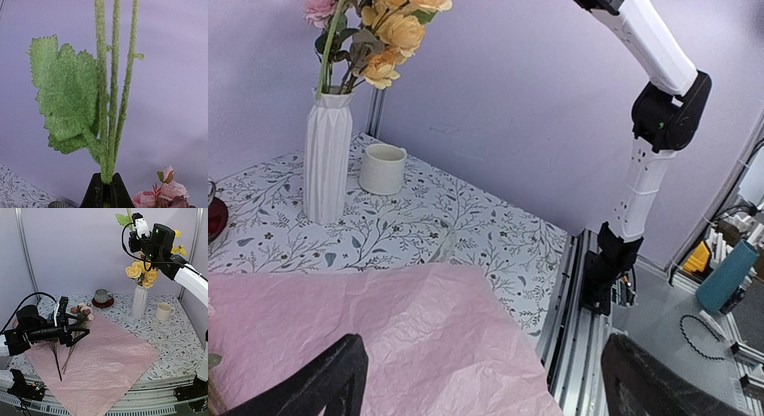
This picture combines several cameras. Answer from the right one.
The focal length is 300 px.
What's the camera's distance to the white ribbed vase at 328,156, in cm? ~41.9cm.
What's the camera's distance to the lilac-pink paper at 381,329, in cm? ~35.6cm.
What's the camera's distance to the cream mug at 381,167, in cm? ~58.6cm.
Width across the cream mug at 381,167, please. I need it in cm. ~9.6cm.
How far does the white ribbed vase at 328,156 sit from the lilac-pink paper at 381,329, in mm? ~274mm.
